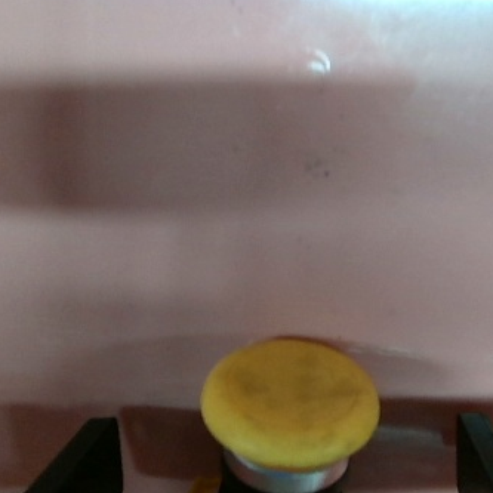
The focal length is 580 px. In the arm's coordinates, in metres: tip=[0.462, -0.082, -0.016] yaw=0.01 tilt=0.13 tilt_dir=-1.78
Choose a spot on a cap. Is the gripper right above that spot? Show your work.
Cap: at (290, 404)
Spot straight below the gripper: (290, 428)
Offset right in the image ≈ 0.004 m
Offset up in the image ≈ 0.031 m
Image right, in the arm's axes = (cos(yaw), sin(yaw)) = (cos(0.01), sin(0.01)) = (1.000, 0.010)
Image up, in the arm's axes = (-sin(yaw), cos(yaw)) = (-0.010, 1.000)
Move = offset right × image right + offset up × image up = 0.004 × (1.000, 0.010) + 0.031 × (-0.010, 1.000) = (0.004, 0.031) m
Goal = tip + move = (0.462, -0.082) + (0.004, 0.031) = (0.466, -0.051) m
Distance to move = √(0.004² + 0.031²) = 0.031 m
Lined up (within 0.02 m)? 0.031 ≥ 0.02, so no
